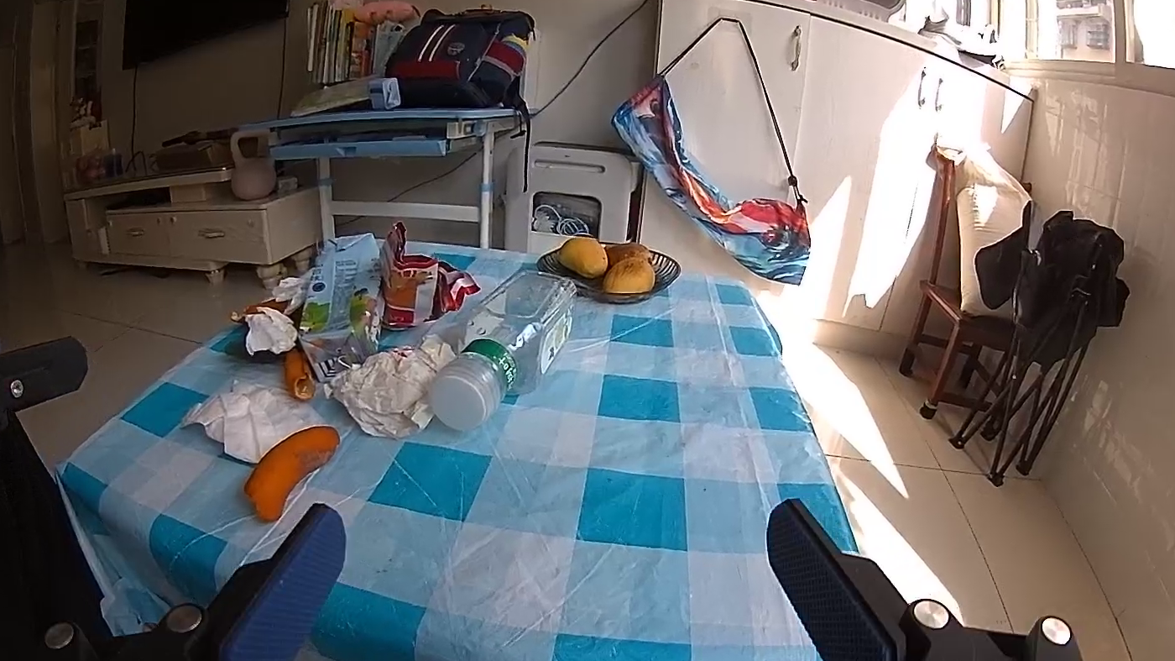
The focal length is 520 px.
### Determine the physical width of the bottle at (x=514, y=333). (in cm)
Somewhere near 7 cm.

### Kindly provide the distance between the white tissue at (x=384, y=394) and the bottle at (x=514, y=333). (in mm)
Approximately 94 mm.

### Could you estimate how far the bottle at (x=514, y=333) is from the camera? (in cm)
It's about 34 cm away.

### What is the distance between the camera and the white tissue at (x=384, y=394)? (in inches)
Close to 12 in.

